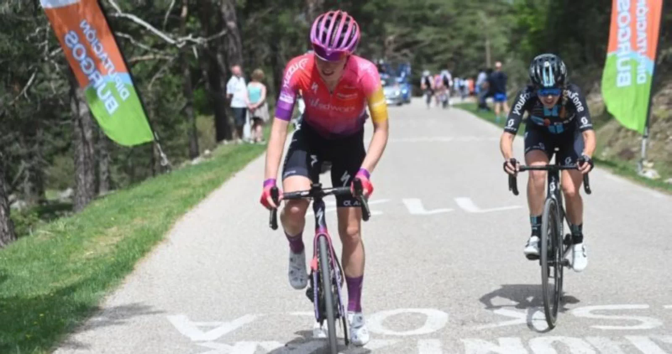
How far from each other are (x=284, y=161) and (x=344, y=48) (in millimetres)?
978

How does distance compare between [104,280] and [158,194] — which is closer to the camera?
[104,280]

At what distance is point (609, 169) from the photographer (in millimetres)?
19500

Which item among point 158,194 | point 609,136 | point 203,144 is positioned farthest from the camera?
point 203,144

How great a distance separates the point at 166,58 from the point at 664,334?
3275 cm

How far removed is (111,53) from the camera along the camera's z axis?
711 inches

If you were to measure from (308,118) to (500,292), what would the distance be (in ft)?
8.93

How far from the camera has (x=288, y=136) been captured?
90.6ft

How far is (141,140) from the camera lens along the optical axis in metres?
18.6

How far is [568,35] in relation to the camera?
38812 mm

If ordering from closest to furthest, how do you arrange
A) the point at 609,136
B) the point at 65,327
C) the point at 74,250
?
the point at 65,327
the point at 74,250
the point at 609,136

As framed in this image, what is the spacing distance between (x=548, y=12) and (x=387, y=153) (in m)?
18.9

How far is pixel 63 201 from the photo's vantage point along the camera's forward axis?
59.0 m

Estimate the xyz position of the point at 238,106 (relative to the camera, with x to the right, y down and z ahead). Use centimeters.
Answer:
(-223, -161, 2548)

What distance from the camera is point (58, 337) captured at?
7191mm

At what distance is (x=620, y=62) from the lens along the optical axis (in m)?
17.8

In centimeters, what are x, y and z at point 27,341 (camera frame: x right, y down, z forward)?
(-194, 104, 701)

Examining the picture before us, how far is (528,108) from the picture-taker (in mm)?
8031

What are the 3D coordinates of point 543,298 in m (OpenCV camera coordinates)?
(1.34, 0.78, 7.16)

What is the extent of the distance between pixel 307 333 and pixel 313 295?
773 millimetres

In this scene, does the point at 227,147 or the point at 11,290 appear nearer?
the point at 11,290

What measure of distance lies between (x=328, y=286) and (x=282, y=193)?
58 cm

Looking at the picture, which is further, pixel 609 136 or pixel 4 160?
pixel 4 160
